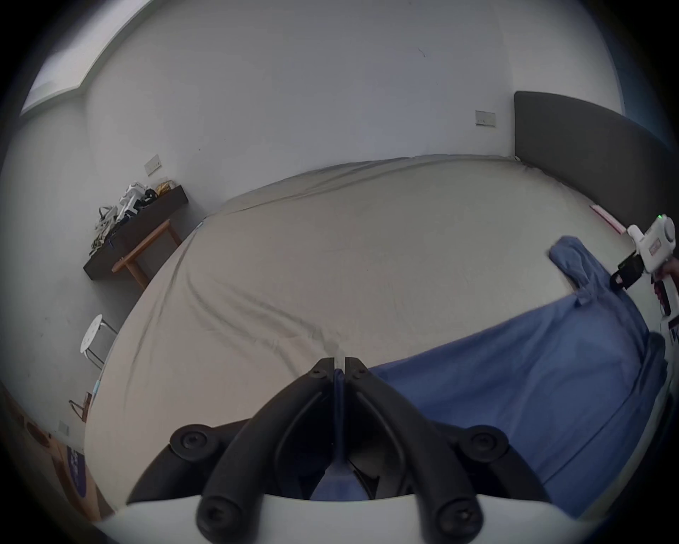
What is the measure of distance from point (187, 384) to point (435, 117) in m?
1.449

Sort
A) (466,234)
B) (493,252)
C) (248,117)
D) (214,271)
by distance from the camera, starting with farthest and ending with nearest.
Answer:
1. (248,117)
2. (214,271)
3. (466,234)
4. (493,252)

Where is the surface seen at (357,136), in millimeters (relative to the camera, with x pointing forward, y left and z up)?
(924, -92, 735)

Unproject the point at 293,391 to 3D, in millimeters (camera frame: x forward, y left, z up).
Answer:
(75, 20, -50)

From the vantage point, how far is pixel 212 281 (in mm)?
438

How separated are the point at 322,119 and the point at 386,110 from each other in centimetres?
34.6

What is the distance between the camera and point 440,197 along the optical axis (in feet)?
1.736

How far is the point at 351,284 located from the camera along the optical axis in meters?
0.338

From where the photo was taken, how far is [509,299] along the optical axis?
0.238 m

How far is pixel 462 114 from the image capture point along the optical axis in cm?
78.3

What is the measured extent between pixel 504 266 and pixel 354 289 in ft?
0.923

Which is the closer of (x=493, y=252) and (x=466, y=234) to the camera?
(x=493, y=252)

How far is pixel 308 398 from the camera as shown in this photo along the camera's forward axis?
0.071 metres

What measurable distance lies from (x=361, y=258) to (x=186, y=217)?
1.443m

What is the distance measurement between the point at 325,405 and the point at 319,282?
286 millimetres

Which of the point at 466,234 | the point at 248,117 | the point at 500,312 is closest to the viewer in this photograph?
the point at 500,312

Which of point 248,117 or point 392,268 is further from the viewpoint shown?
point 248,117

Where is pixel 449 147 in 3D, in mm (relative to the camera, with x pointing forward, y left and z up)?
(933, -654, 752)

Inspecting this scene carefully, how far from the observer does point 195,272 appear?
49.9cm

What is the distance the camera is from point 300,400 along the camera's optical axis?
69 millimetres

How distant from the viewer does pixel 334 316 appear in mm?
294

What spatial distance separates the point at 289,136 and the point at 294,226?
0.713 metres
